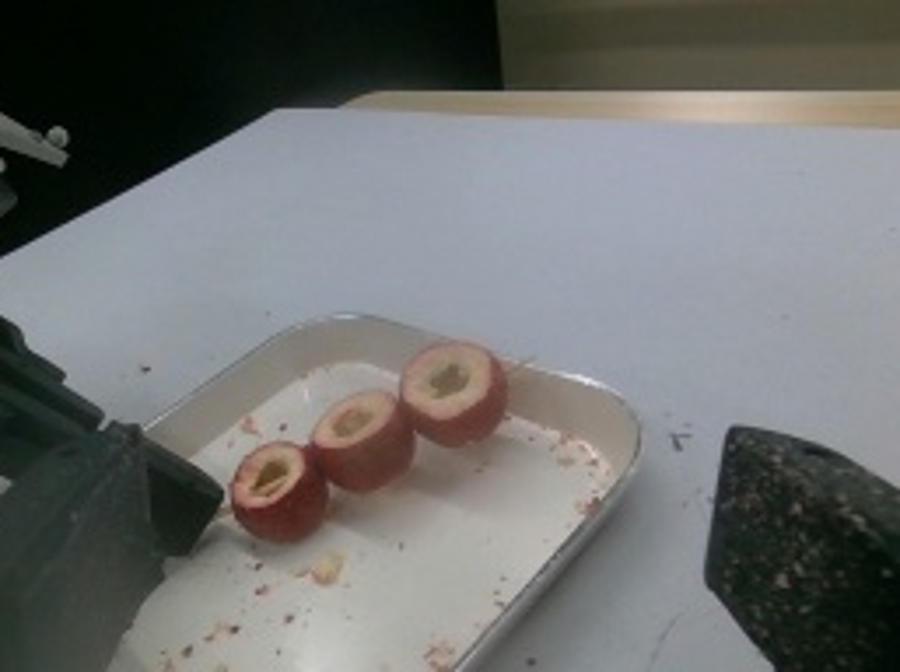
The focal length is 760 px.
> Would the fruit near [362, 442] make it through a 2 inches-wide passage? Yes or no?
Yes.
